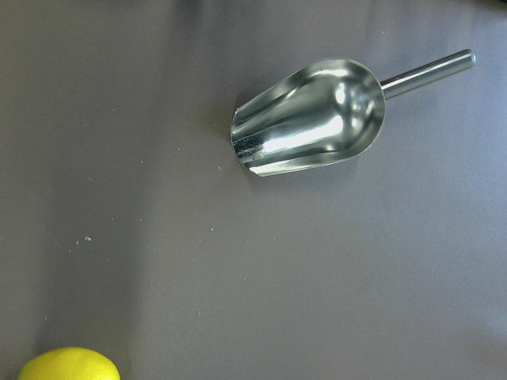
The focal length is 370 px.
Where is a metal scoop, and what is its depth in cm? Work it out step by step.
Location: (319, 118)
Edge pixels: (332, 58), (373, 141)
Span in the image = √((373 - 332)² + (141 - 58)²) = 93 px
Real span ≈ 8.8 cm
Distance from the camera = focal length · real span / span in the image = 370 · 8.8 / 93 = 35.0 cm
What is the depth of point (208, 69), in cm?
36.5
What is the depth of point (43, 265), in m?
0.349
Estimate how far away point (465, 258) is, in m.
0.410
